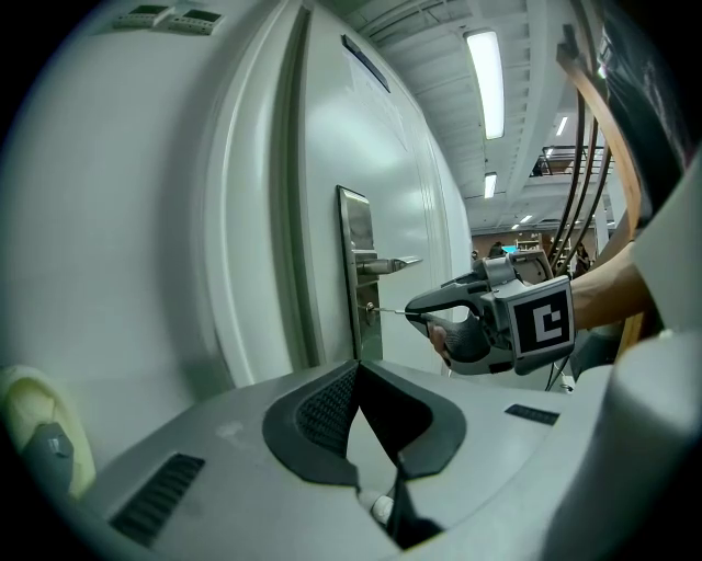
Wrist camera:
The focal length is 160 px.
the point at x=382, y=283 ↔ the handle at x=384, y=263 distance ... 9.0 centimeters
the handle at x=384, y=263 camera range ... 23.3 centimeters
the point at x=438, y=334 depth value ... 16.5 centimeters
the point at x=480, y=321 z distance from camera ... 15.4 centimeters
d_depth(the point at x=406, y=329, the point at x=382, y=283) ... 9.6 centimeters
Euclidean the point at x=350, y=168–the point at x=274, y=245 ... 19.2 centimeters
